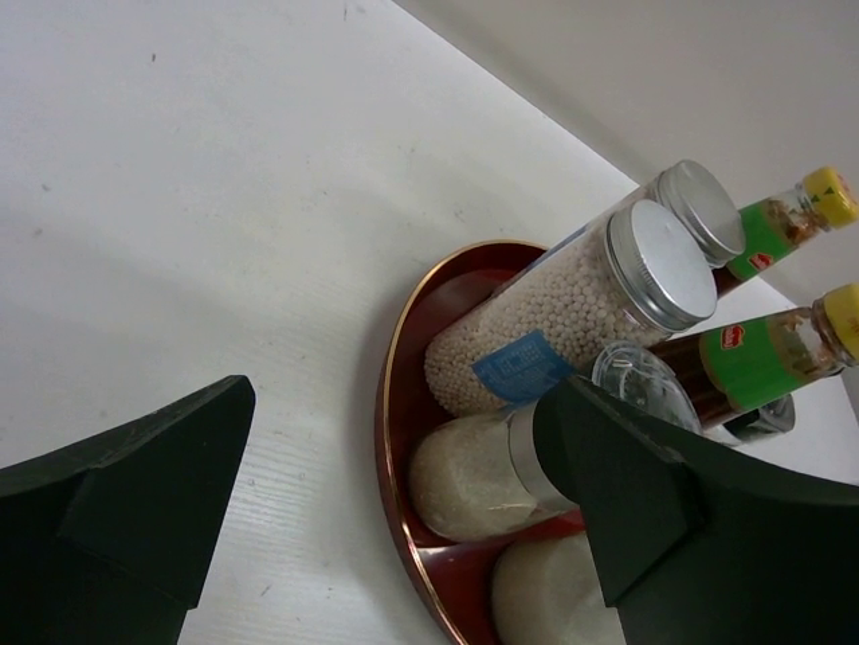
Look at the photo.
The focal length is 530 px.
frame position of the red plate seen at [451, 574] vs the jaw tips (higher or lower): lower
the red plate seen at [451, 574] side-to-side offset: 0.8 in right
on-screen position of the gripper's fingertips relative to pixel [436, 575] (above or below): above
